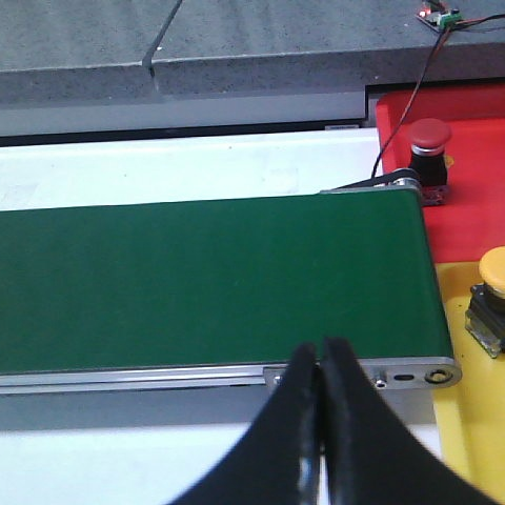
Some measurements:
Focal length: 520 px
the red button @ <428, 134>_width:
3 cm
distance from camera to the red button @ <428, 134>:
44 cm
